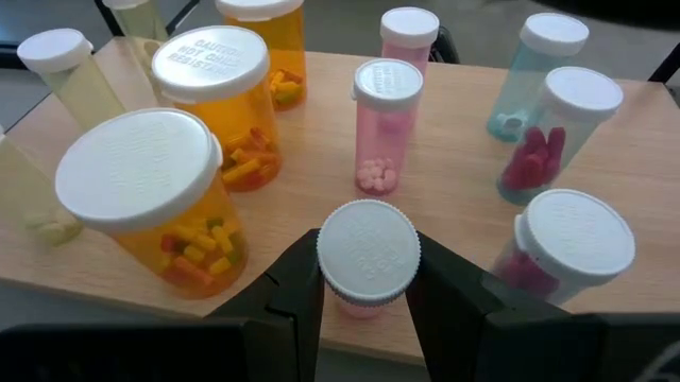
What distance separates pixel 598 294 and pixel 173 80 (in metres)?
0.186

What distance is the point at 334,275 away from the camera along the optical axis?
8.4 centimetres

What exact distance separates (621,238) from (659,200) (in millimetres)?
116

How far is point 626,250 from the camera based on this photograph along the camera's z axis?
0.087 metres

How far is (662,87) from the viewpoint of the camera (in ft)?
0.730

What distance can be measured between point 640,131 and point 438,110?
11.6 cm

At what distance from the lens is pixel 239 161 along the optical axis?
16.4cm

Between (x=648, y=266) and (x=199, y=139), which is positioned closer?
(x=199, y=139)

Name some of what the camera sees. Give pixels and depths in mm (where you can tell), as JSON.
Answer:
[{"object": "medicine bottles", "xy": [217, 101], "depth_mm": 129}, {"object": "pale blue-green bottle", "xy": [537, 77]}, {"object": "small pink bottle", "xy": [368, 256], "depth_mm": 86}]

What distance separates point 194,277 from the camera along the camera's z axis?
130 millimetres

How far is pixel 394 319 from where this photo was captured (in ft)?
0.440

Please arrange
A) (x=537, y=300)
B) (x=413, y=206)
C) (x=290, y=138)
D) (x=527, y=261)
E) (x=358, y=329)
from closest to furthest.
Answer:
(x=537, y=300), (x=527, y=261), (x=358, y=329), (x=413, y=206), (x=290, y=138)

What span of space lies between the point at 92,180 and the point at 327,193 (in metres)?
0.102

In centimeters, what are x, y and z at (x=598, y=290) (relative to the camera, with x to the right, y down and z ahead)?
(10.7, 4.1, 14.1)

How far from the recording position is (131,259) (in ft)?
0.500

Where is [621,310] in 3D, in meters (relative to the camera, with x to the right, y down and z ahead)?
(0.111, 0.047, 0.135)

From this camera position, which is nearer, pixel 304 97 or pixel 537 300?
pixel 537 300

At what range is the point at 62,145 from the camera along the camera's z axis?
0.643 feet
